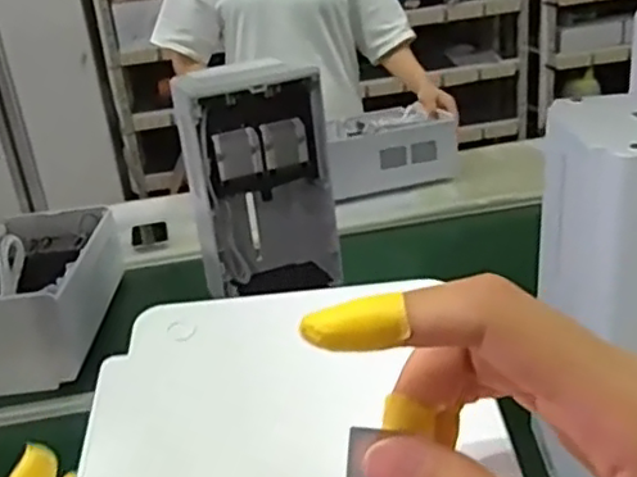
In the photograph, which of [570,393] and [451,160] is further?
[451,160]

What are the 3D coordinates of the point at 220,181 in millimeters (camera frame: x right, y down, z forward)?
(-144, -83, 1085)

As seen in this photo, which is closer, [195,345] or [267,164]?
[195,345]

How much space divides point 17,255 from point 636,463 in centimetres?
108.3

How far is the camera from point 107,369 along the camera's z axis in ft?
0.929

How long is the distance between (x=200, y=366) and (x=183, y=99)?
782 mm

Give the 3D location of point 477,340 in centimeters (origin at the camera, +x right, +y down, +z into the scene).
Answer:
(3.5, 2.3, 16.7)

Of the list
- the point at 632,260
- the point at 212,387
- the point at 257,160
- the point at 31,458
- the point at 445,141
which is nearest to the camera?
the point at 31,458

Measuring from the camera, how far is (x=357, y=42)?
5.857 feet

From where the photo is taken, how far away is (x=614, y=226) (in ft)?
1.867

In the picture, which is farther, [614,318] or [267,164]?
[267,164]

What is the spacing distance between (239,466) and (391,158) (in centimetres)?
129.3

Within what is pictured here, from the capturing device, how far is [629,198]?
1.819 ft

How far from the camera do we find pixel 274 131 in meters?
1.095

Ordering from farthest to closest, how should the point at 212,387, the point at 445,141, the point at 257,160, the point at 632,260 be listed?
the point at 445,141 > the point at 257,160 > the point at 632,260 > the point at 212,387

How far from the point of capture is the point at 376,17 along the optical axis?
172.7 centimetres

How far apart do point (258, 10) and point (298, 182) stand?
0.605 meters

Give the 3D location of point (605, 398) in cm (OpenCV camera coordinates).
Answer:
(6.1, 3.4, 15.9)

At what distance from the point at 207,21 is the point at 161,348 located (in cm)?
153.0

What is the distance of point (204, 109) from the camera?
1.040 metres

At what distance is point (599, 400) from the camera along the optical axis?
0.159 metres

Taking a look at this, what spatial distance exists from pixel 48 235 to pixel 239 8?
27.15 inches

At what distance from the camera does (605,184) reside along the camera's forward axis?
562mm
